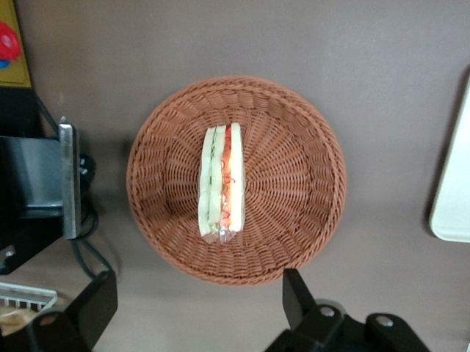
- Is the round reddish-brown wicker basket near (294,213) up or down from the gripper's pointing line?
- down
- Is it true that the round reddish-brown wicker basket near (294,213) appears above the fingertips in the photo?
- yes
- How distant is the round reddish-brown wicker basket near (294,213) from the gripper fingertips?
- 28.5 cm
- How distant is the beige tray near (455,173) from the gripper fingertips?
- 41.4 cm
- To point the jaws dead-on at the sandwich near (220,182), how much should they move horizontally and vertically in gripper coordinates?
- left: 0.6 cm and up: 2.1 cm
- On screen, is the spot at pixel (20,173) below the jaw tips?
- no
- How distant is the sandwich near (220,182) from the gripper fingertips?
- 17.8 cm
